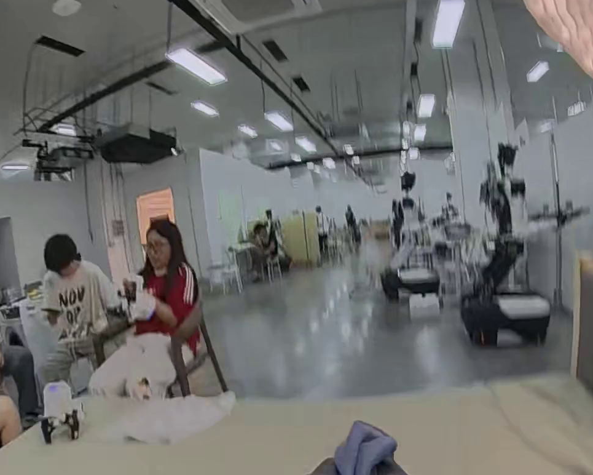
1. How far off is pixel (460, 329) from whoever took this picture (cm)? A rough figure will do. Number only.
277
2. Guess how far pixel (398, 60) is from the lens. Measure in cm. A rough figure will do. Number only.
693
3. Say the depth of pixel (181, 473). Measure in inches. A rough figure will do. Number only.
28
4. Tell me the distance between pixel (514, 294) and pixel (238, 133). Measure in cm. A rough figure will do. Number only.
734
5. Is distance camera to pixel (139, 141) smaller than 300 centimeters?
no
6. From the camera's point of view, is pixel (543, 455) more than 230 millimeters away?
yes
